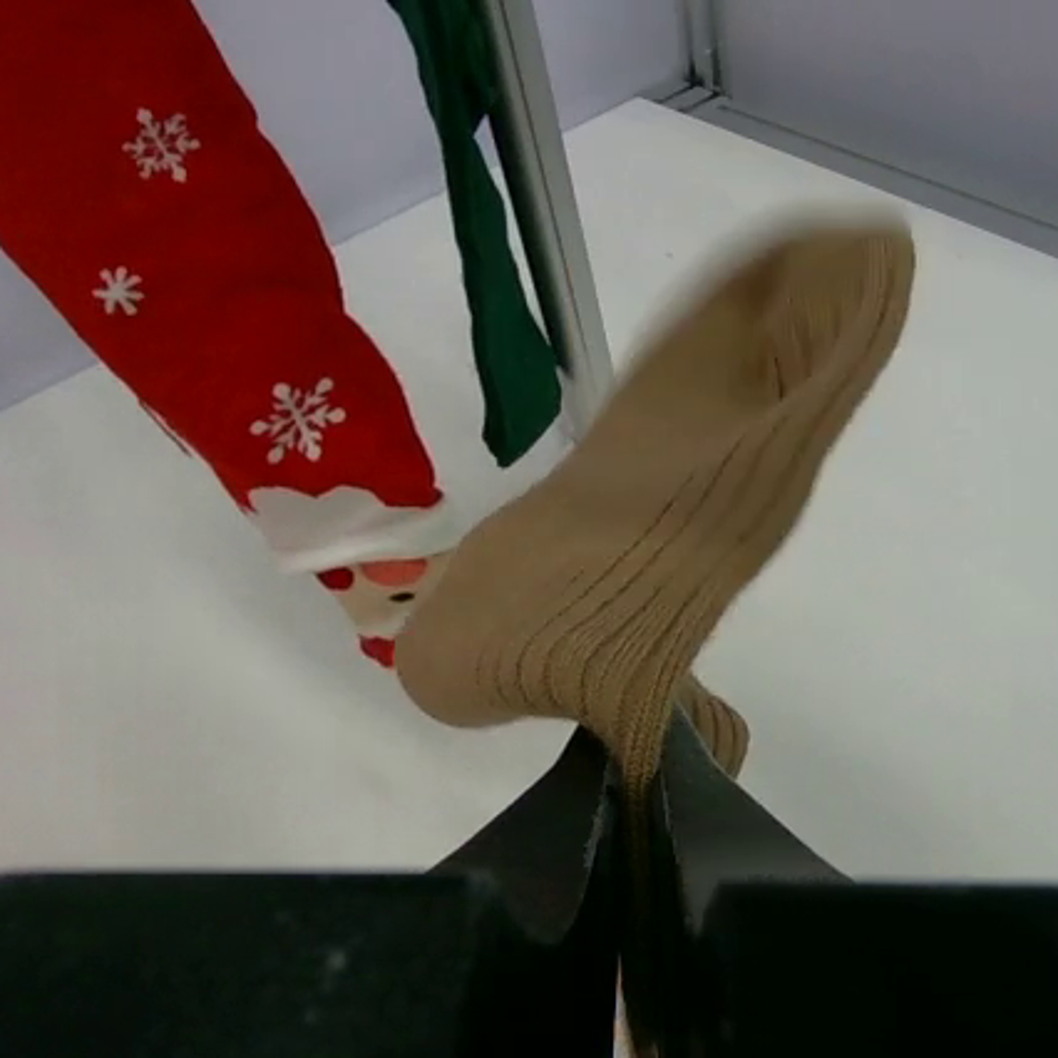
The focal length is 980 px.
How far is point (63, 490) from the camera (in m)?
0.53
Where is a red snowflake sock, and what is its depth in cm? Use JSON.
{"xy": [93, 130], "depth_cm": 23.2}
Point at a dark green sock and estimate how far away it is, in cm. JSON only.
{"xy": [517, 420], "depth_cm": 36.9}
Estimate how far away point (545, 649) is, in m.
0.12
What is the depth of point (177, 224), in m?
0.25
